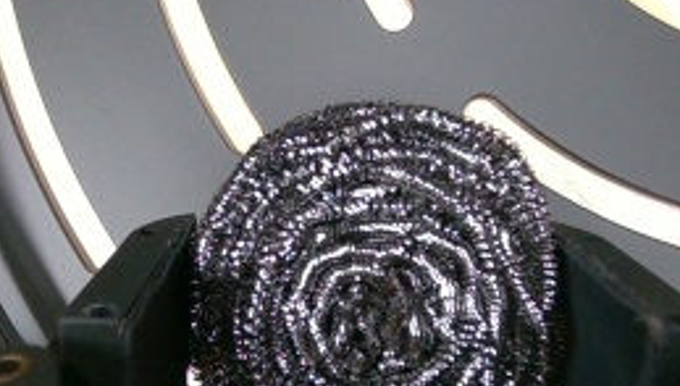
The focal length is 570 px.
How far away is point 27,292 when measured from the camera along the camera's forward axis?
120 mm

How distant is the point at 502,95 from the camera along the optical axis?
0.395 feet

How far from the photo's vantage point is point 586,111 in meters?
0.12

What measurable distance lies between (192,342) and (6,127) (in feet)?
0.26

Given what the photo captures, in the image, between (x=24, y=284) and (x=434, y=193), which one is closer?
(x=434, y=193)

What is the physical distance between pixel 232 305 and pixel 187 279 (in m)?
0.01

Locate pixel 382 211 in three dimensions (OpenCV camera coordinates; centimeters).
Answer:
(0.5, 0.2, 6.8)

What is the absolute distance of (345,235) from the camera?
0.07 m

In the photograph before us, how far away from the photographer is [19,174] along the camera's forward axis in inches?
4.81

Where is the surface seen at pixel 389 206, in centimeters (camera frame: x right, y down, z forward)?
(0.6, 0.2, 6.8)

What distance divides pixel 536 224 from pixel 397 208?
0.059 ft

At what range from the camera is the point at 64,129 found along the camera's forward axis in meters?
0.12

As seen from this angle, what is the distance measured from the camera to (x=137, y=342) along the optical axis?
2.41 inches

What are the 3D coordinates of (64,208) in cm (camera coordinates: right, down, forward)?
(-6.1, 0.3, 12.2)

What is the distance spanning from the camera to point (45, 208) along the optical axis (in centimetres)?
12.2

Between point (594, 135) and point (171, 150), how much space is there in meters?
0.09

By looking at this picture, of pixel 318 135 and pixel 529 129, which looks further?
pixel 529 129

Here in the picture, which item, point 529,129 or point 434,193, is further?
point 529,129

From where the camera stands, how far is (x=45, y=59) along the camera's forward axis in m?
0.12

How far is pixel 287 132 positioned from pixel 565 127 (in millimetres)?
68

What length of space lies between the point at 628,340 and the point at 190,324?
0.06m
